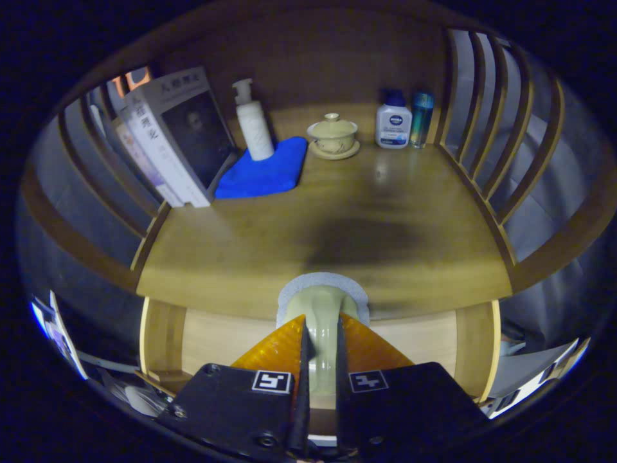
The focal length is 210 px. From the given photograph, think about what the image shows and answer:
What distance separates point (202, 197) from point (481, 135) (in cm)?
42.9

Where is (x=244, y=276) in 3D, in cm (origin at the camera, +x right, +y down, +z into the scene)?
(-7.2, 5.7, 21.9)

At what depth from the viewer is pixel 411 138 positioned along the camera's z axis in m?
0.312

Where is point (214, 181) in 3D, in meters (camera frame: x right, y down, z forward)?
(-0.159, -0.096, 0.312)

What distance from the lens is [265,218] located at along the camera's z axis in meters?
0.267

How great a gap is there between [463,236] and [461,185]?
0.380 feet

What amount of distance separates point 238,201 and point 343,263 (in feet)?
0.626

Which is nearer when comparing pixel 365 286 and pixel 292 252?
pixel 365 286

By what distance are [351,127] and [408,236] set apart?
20.9cm

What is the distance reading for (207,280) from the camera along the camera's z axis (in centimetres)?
22.3

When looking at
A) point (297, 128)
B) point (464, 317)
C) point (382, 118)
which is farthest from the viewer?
point (297, 128)

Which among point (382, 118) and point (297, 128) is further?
point (297, 128)

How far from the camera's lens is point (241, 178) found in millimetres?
303

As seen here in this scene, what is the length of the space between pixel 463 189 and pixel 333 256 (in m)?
0.239

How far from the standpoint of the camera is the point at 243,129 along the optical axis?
300 millimetres

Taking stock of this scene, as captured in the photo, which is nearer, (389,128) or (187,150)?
(187,150)

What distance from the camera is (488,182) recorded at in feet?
0.619

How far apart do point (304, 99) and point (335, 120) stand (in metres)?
0.074

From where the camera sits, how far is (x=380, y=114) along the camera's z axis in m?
0.265

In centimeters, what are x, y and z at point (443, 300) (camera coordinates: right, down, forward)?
(13.3, 8.0, 16.4)

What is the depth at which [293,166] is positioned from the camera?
0.309 m

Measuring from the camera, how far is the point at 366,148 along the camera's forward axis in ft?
1.114

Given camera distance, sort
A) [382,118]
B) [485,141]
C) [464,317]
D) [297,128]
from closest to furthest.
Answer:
1. [485,141]
2. [464,317]
3. [382,118]
4. [297,128]
